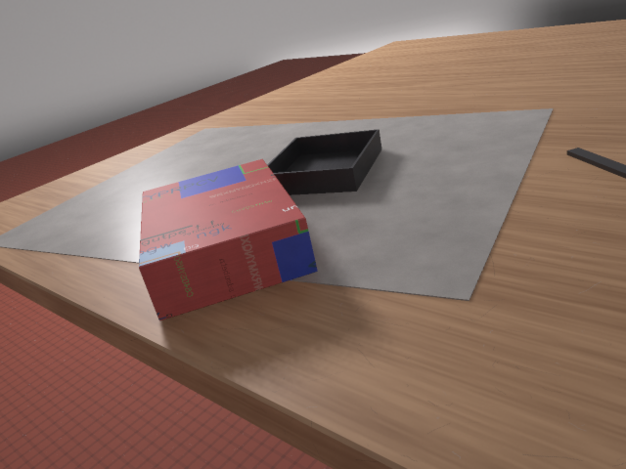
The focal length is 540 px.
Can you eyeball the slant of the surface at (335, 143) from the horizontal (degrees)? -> 90°
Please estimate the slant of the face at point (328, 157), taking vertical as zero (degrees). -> 89°
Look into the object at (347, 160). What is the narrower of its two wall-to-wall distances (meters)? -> 0.100 metres
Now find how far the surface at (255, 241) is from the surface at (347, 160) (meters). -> 0.260 metres
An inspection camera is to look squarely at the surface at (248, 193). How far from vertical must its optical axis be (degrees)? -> 0°
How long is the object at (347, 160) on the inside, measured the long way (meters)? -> 0.117 metres
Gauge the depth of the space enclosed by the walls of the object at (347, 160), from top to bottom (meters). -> 0.022 metres
